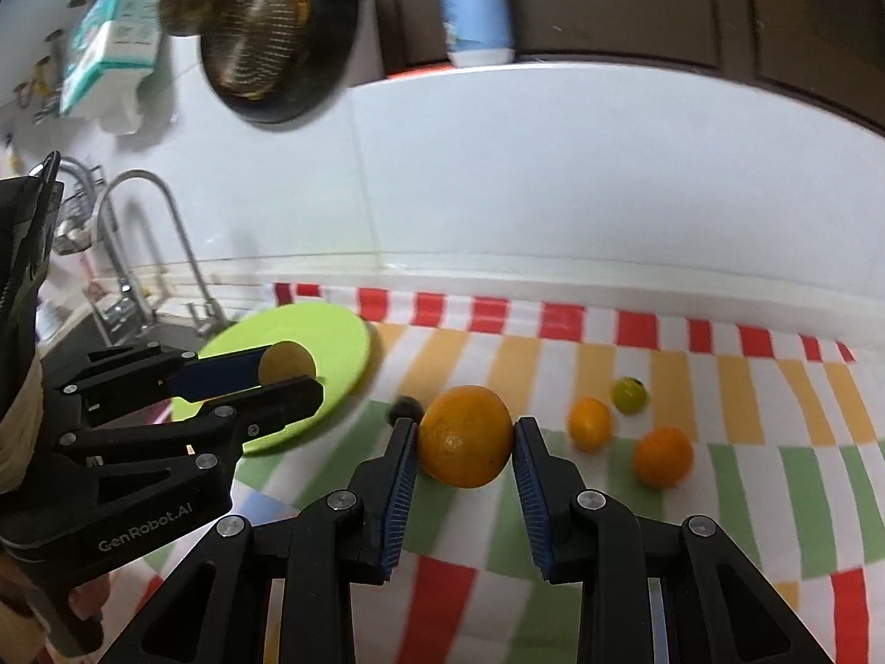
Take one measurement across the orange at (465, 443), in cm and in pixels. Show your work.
Real span ~ 3.3 cm
Edges: (465, 385), (465, 488)
Span in the image = 488 - 385 = 103 px
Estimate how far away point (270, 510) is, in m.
0.22
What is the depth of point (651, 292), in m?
0.34
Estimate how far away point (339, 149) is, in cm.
35.2
